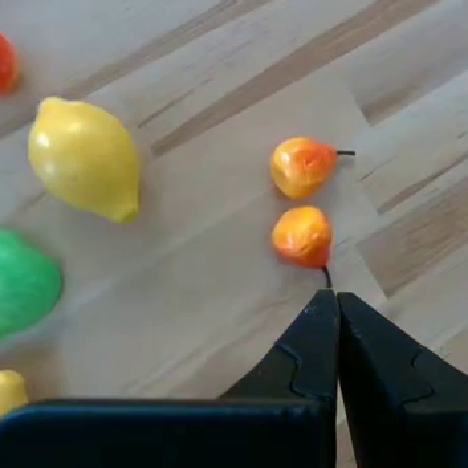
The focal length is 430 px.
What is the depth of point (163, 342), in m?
0.222
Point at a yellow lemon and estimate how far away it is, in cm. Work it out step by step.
Position in the image: (84, 158)
Edge pixels: (72, 206), (103, 109)
Size in the image = √((103 − 72)² + (206 − 109)²) = 102 px
True size ≈ 4.5 cm
Depth = focal length × true size / size in the image = 430 × 4.5 / 102 = 19.0 cm
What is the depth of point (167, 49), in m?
0.221
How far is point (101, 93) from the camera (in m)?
0.214
